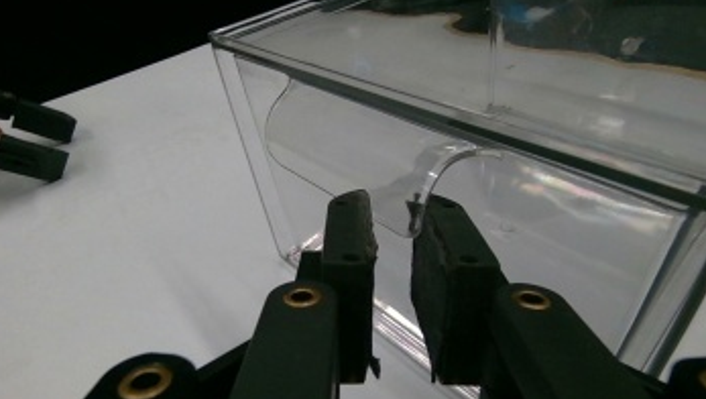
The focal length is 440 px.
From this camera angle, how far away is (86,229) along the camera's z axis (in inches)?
10.75

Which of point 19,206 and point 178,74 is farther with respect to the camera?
point 178,74

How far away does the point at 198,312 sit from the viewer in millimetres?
209

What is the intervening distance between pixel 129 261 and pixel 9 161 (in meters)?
0.135

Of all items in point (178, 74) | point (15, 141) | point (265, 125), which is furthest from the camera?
point (178, 74)

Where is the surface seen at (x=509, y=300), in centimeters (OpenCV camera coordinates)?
(2.5, 1.6, 7.1)

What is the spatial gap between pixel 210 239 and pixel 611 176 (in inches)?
8.51

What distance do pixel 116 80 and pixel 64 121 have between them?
13.7 centimetres

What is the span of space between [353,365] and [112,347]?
0.542 feet

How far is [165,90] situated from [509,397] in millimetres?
441

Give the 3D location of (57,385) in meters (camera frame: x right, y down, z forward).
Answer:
(-0.126, 0.080, 0.186)

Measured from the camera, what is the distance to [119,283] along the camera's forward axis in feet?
0.757

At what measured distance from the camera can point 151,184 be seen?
11.98 inches

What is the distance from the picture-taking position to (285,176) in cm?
17.7

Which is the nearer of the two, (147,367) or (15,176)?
(147,367)

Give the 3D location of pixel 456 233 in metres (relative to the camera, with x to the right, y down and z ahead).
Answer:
(0.020, 0.007, 0.085)

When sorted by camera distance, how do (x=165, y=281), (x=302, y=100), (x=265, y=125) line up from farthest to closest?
1. (x=165, y=281)
2. (x=265, y=125)
3. (x=302, y=100)

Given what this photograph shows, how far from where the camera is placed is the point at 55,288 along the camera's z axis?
9.21 inches

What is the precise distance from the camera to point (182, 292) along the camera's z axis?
0.723 ft

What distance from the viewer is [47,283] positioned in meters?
0.238

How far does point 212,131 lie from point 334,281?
30.4cm

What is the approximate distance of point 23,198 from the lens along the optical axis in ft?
1.017

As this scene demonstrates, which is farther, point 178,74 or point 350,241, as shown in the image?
point 178,74
